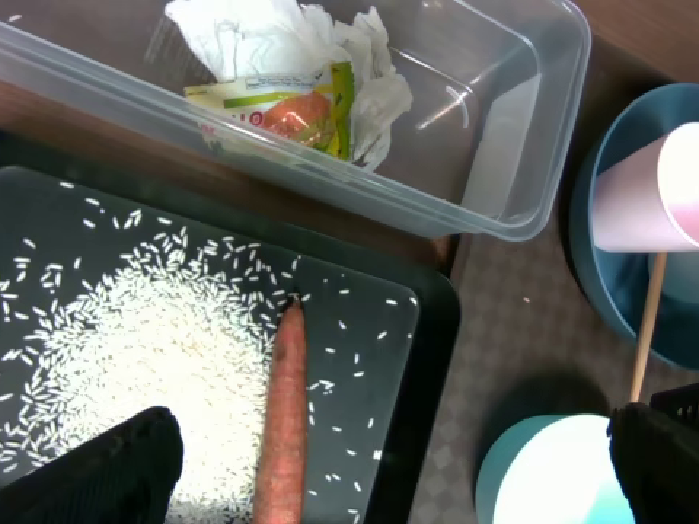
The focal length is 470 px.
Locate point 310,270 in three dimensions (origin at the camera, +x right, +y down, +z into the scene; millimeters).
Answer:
(-23, 5, 289)

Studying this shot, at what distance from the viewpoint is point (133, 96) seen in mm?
190

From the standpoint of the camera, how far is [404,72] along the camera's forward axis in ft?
1.029

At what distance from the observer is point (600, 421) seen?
0.275 m

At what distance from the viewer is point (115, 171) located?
0.258 m

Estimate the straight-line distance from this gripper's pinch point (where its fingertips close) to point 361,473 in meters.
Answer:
0.216

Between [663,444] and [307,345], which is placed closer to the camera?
[663,444]

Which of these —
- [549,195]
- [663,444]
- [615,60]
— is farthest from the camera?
[615,60]

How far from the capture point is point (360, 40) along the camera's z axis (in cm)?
27.0

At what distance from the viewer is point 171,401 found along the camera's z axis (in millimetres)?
267

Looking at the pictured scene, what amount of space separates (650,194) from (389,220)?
152 mm

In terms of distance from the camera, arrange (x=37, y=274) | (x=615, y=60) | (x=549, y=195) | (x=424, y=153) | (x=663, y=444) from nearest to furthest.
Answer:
1. (x=663, y=444)
2. (x=549, y=195)
3. (x=37, y=274)
4. (x=424, y=153)
5. (x=615, y=60)

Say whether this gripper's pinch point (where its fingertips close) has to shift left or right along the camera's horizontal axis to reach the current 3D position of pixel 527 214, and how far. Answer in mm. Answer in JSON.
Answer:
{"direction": "right", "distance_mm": 80}

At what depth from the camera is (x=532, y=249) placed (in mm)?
325

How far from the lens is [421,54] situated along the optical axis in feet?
1.019

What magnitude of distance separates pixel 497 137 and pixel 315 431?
21.2 cm

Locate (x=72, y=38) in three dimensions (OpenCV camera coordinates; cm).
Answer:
(-15.0, -12.2, 27.0)

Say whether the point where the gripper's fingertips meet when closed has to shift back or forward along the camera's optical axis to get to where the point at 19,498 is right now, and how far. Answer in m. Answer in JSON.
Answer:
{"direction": "back", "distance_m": 0.031}

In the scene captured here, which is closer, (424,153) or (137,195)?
(137,195)

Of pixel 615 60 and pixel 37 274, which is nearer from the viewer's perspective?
pixel 37 274

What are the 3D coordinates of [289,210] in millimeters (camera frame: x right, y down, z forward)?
(-36, -31, 290)

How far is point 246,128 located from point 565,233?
0.798 feet

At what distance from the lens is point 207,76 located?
0.283 meters

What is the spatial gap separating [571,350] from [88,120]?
338 millimetres

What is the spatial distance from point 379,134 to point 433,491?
0.223m

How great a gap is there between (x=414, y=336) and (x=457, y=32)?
0.188 meters

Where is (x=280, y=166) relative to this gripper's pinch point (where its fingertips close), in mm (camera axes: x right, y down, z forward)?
(-42, -82, 146)
